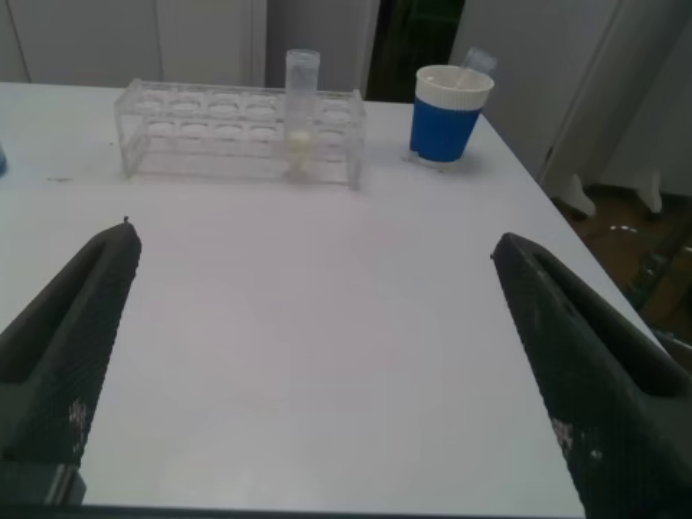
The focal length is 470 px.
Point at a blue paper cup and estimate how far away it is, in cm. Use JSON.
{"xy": [451, 87], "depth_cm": 50.0}
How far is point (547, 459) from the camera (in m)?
0.260
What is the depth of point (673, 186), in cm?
175.6
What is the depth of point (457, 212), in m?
0.448
